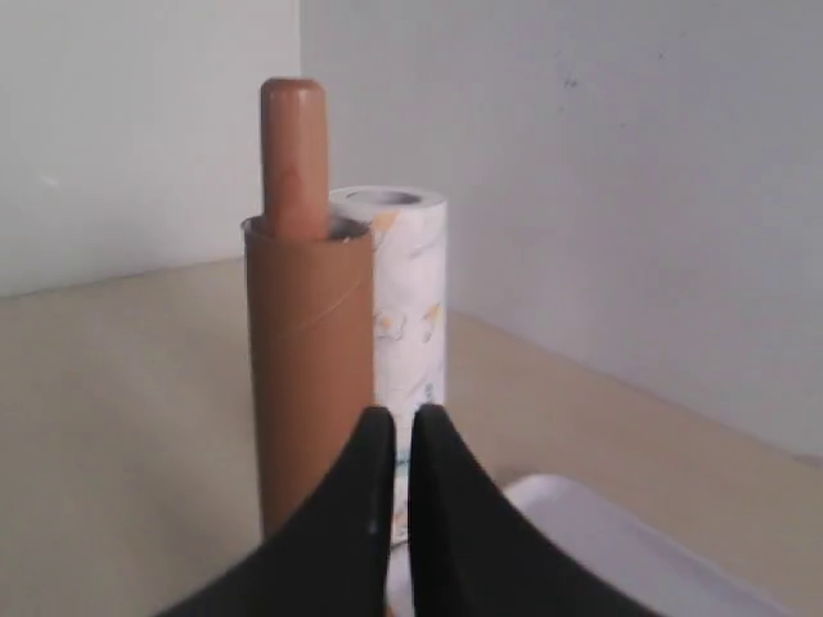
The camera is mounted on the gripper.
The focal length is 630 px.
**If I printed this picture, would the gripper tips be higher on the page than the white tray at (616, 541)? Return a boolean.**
true

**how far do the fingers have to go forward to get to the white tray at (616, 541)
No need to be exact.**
~27 centimetres

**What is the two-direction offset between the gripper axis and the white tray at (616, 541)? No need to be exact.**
right by 15 centimetres; down by 27 centimetres

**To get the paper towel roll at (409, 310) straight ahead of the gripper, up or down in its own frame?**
down

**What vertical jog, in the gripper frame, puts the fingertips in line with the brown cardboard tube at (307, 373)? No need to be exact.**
down by 4 centimetres

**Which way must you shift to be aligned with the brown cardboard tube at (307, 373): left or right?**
left

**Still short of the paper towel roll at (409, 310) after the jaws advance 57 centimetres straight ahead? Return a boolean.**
false

